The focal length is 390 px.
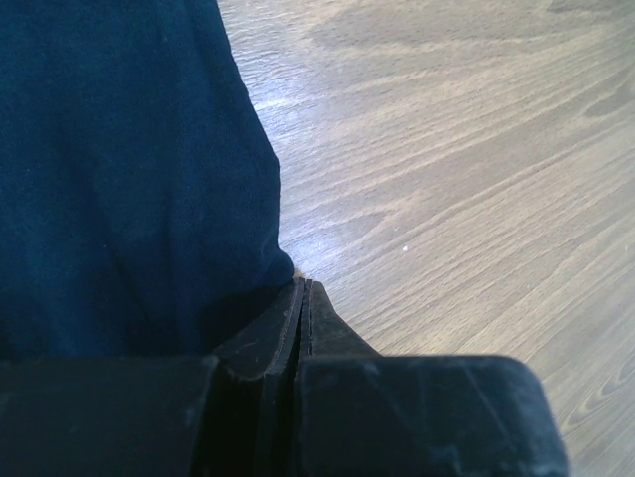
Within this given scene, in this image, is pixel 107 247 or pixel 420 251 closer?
pixel 107 247

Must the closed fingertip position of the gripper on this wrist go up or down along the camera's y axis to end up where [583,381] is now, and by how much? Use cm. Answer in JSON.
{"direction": "down", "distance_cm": 8.2}

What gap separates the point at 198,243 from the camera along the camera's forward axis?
13.1 centimetres

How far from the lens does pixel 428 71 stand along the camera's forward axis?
162mm

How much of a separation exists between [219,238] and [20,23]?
77mm

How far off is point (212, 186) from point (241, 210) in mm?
12

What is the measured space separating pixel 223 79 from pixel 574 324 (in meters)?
0.26

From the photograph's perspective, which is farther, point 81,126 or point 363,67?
point 363,67

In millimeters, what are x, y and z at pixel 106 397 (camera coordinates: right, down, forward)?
(-18, 13, 32)

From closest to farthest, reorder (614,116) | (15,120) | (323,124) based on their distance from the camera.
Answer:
(15,120)
(323,124)
(614,116)

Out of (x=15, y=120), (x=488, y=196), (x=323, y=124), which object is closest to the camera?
(x=15, y=120)

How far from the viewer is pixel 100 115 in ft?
0.37

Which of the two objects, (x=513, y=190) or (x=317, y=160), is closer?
(x=317, y=160)

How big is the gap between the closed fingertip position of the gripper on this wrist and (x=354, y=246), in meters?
0.03

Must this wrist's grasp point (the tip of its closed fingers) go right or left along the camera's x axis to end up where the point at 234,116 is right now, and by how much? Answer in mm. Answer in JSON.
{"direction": "left", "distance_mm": 22}

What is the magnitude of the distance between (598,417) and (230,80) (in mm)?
354

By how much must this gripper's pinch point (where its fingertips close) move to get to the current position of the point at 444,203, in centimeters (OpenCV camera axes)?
(6.4, -3.5, 3.1)

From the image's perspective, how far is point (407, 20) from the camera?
0.501 ft

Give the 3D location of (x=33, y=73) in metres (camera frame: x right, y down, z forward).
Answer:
(-0.076, -0.045, 0.102)

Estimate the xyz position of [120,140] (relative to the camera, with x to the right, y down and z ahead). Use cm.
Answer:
(-6.0, -3.1, 11.5)

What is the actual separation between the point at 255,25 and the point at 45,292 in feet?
0.35

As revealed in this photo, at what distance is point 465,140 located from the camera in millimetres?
179

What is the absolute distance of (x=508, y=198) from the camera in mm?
200

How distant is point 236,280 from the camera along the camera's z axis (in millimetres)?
139

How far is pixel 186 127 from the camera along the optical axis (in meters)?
0.12

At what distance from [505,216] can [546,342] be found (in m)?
0.10

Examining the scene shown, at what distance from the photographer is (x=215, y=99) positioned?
0.12 m
